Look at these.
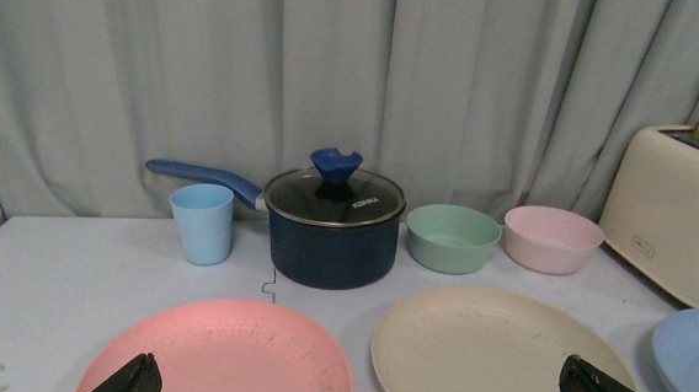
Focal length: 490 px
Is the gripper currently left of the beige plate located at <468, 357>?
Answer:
Yes
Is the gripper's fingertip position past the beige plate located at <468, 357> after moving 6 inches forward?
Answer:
No
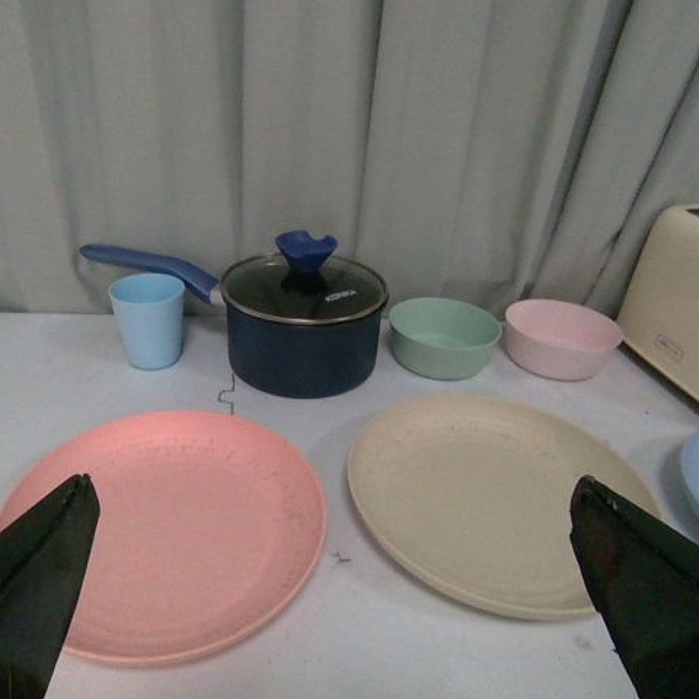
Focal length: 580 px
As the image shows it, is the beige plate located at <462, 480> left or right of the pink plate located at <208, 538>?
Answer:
Right
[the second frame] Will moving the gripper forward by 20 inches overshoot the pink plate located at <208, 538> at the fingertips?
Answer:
Yes
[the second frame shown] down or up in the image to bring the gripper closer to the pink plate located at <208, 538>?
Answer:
Down
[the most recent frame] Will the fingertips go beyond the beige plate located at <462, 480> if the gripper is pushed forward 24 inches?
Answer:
Yes
